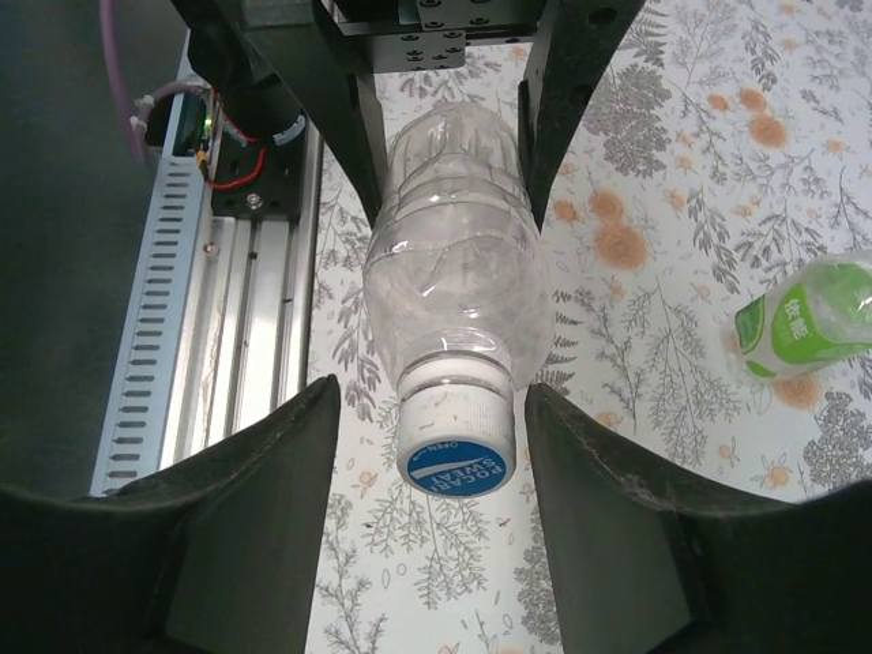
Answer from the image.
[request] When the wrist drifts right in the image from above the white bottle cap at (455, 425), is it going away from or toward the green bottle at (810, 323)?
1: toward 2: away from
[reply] 1
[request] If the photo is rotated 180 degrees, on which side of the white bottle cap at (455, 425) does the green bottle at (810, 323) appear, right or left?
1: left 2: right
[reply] 1
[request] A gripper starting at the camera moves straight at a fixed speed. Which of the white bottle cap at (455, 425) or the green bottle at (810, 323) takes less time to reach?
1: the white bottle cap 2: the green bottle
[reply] 1
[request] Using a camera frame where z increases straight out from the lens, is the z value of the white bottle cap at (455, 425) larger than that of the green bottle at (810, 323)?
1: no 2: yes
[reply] 1
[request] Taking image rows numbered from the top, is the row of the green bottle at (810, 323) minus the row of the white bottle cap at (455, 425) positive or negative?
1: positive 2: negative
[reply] 2
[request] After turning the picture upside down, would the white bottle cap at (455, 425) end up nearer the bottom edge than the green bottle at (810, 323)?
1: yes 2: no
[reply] 2
